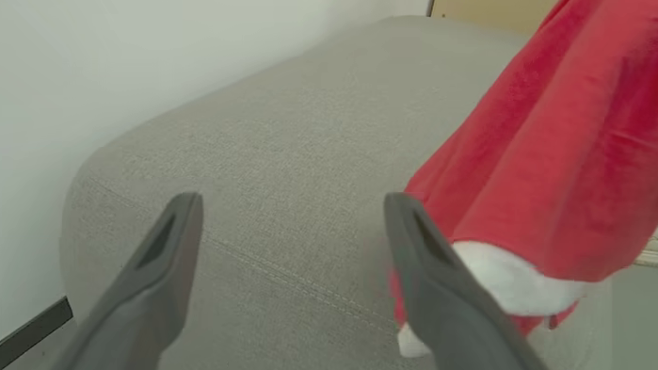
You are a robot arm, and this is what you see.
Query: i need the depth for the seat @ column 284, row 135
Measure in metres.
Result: Maybe 0.502 metres.
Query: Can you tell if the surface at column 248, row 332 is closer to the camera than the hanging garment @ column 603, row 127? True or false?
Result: False
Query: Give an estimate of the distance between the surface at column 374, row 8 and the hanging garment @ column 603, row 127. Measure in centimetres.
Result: roughly 114.6 centimetres
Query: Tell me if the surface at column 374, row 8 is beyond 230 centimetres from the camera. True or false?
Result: False
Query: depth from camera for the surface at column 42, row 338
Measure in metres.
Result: Roughly 0.664 metres from the viewpoint.
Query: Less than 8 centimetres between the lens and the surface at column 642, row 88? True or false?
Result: False
